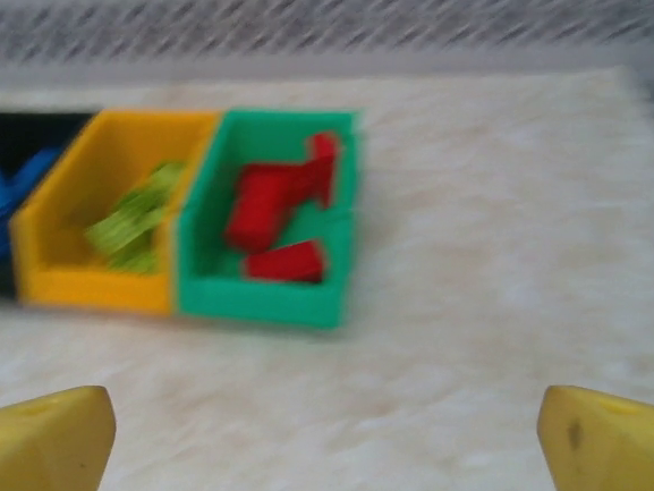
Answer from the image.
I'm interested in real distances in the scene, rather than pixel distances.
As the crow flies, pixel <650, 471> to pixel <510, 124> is 473 mm.
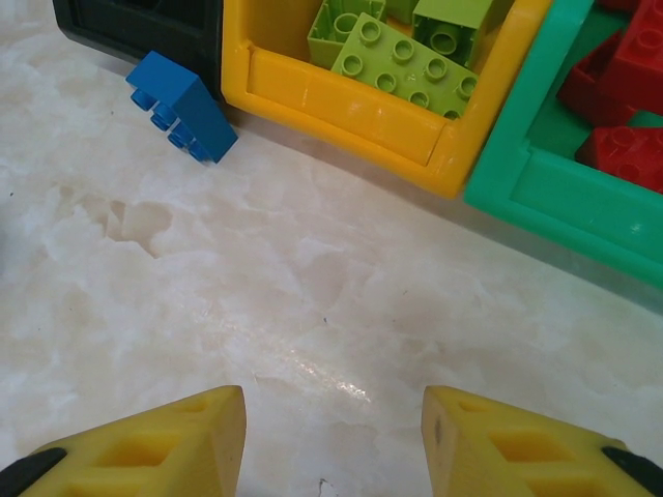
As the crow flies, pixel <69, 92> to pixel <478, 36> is 242 mm.
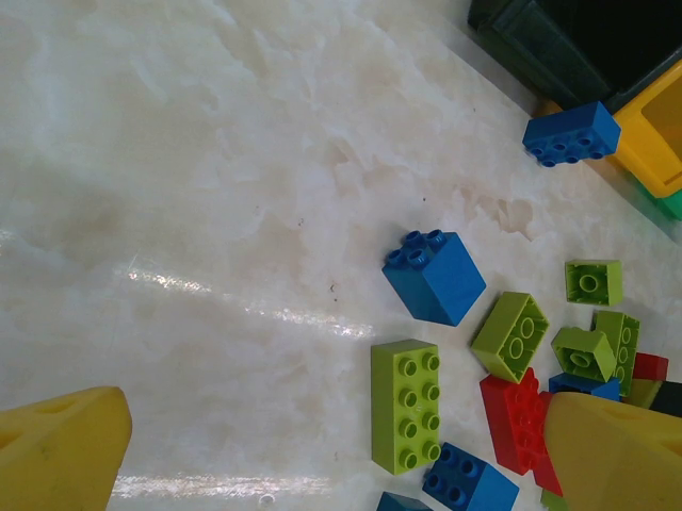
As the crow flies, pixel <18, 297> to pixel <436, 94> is 229 mm.
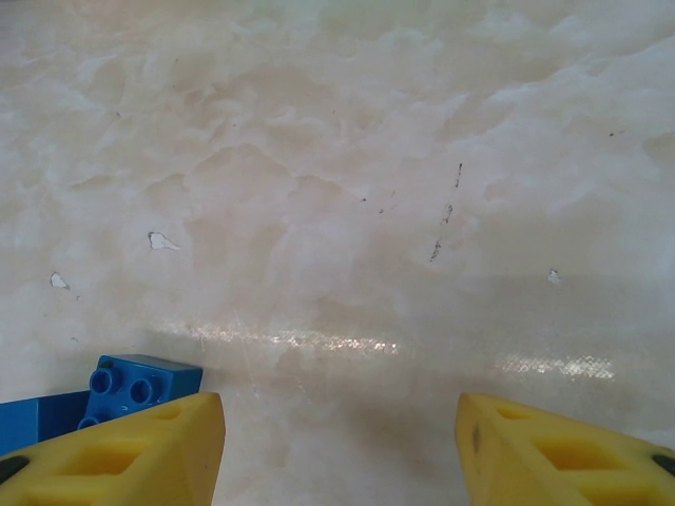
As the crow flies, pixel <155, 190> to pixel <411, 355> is 129 mm.
